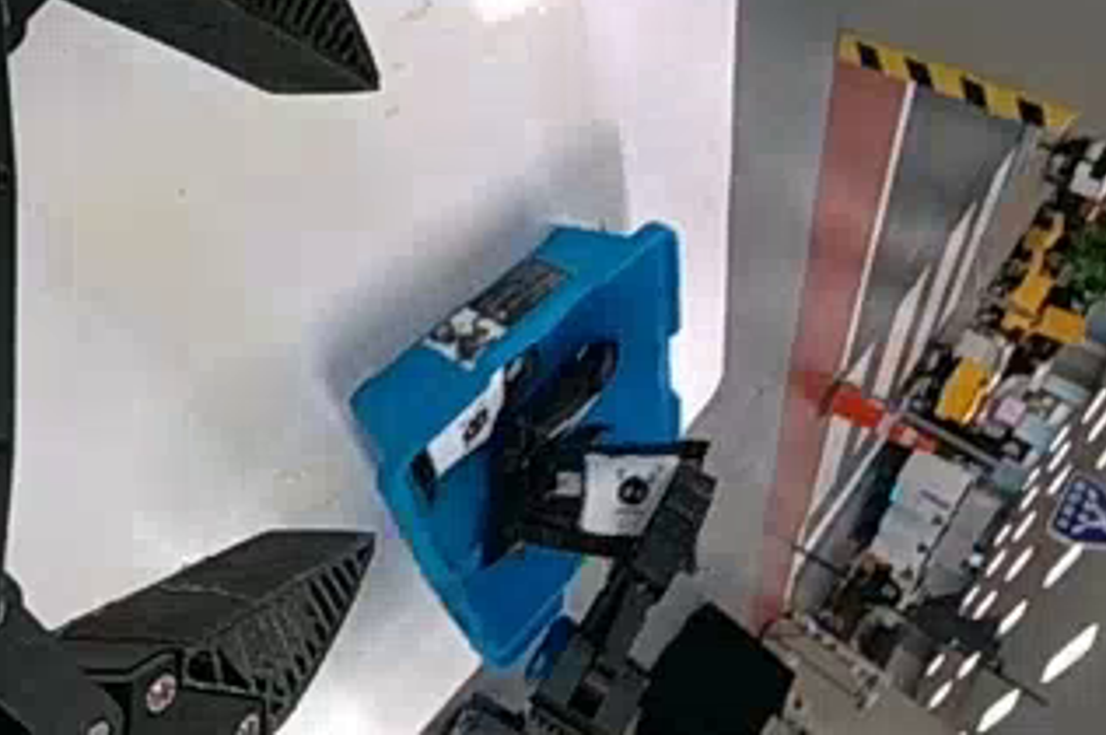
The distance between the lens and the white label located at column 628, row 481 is 0.500 metres.
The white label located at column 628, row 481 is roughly 0.051 metres across.
